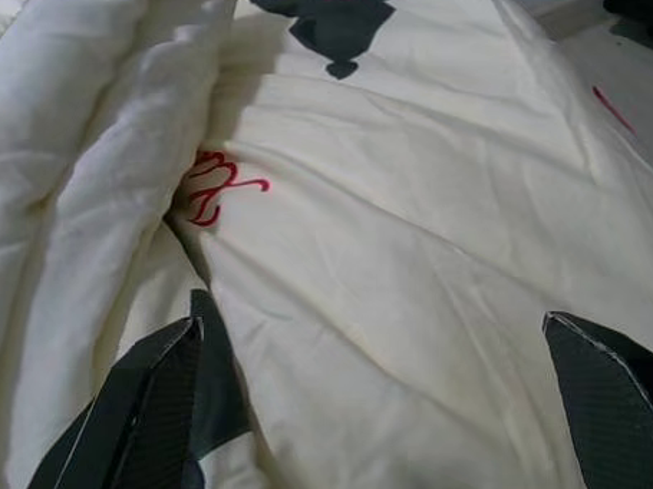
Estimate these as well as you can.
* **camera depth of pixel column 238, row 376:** 0.208 metres
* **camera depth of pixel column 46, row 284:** 0.184 metres
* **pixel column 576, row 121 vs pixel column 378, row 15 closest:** pixel column 576, row 121
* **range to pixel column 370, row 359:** 0.208 metres
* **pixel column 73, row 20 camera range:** 0.225 metres
